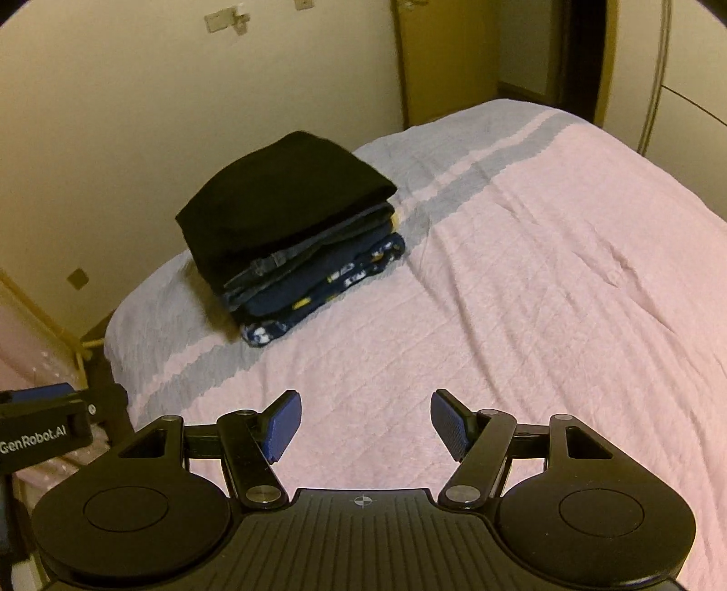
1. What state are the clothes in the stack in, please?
Folded and stacked
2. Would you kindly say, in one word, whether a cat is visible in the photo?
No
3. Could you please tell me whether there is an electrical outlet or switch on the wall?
Yes, there is at least one electrical fitting on the wall.
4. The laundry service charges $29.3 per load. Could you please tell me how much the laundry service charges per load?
The laundry service charges $29.3 per load.
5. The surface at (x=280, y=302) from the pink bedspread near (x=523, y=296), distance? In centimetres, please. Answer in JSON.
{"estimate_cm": 37.1}
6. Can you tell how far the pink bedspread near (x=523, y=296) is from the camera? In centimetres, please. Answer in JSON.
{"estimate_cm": 49.7}
